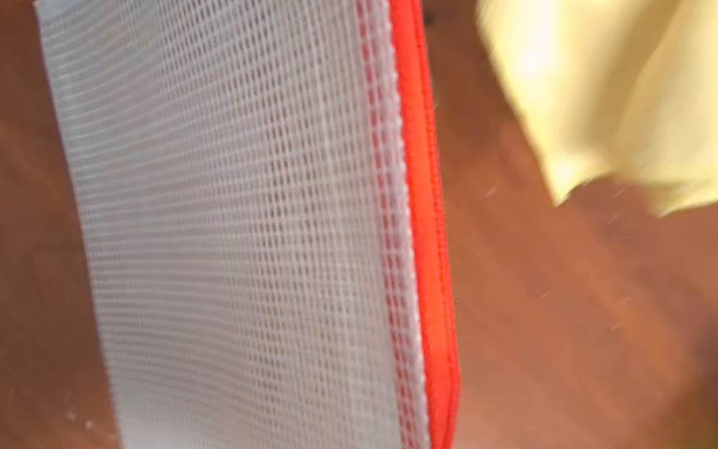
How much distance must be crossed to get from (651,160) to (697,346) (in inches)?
8.04

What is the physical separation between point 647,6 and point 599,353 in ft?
0.631

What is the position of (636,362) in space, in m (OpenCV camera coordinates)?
(0.171, 0.080, 0.272)

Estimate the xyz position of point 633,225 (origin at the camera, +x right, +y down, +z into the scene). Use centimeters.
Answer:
(18.1, 0.1, 29.2)

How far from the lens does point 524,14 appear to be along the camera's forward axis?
0.158 meters

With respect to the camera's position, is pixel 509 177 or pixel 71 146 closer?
pixel 71 146

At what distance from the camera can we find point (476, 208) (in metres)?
0.279

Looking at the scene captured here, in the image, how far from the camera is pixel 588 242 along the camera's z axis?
28.4 centimetres

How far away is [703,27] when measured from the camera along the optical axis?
0.128 metres

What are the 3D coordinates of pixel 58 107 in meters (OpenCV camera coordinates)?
(-0.134, -0.050, 0.252)

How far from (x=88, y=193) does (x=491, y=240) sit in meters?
0.198

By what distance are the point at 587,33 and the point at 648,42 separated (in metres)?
0.021

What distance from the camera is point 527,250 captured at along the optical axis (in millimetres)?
277

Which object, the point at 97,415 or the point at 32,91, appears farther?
the point at 32,91

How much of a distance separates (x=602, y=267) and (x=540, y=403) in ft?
0.292

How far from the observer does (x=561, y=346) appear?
0.879ft

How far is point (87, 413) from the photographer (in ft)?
0.764

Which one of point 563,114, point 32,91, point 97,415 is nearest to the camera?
point 563,114

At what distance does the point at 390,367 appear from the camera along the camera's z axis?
0.327 ft

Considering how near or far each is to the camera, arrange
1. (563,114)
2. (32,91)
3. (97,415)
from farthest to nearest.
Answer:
1. (32,91)
2. (97,415)
3. (563,114)

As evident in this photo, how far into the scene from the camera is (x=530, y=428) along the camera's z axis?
256mm

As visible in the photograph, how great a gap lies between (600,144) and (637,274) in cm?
14.7
